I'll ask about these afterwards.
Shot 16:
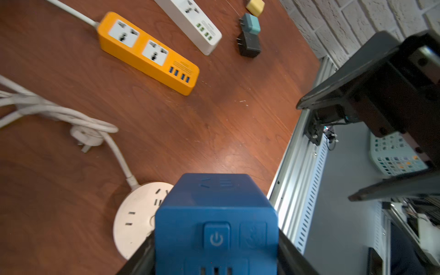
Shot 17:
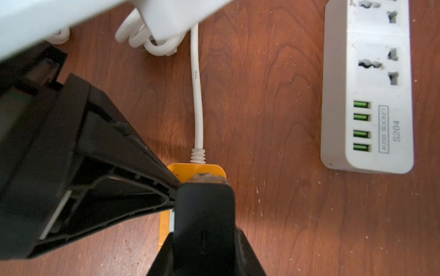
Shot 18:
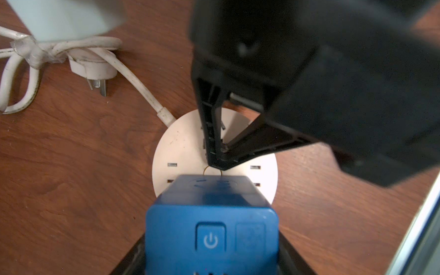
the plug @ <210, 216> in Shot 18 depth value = 72 mm
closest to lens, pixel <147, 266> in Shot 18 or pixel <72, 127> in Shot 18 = pixel <147, 266> in Shot 18
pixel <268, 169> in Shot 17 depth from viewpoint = 165 mm
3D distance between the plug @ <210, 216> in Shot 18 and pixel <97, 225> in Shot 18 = 169 mm
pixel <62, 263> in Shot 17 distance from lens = 147 mm
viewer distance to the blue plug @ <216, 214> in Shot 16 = 64 mm
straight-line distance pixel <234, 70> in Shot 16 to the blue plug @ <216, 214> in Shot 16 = 365 mm
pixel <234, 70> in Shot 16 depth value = 375 mm
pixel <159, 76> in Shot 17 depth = 174 mm
